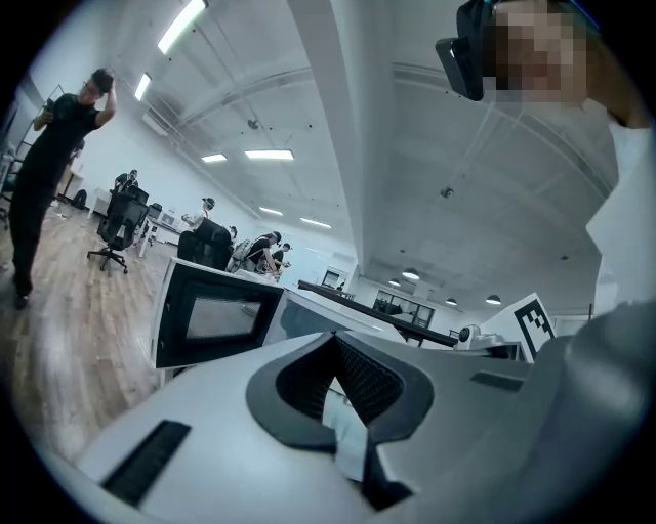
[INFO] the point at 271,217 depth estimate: 6.03 m.
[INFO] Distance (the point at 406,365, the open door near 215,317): 0.41 m.
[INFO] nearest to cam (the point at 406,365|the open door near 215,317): The point at 406,365.
